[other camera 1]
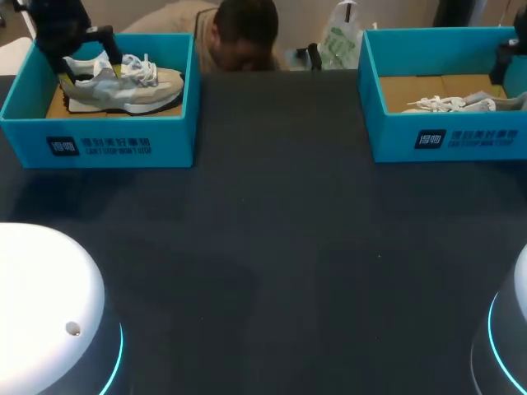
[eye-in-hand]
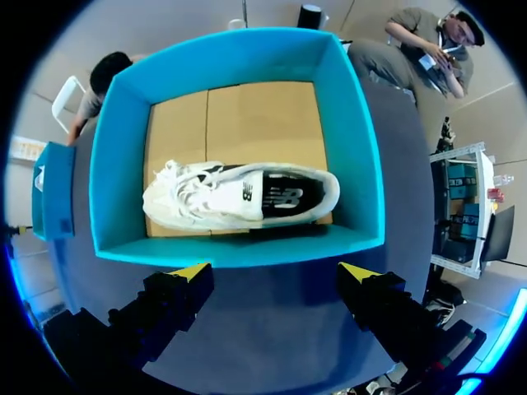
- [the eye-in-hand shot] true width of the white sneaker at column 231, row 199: 7.0 cm
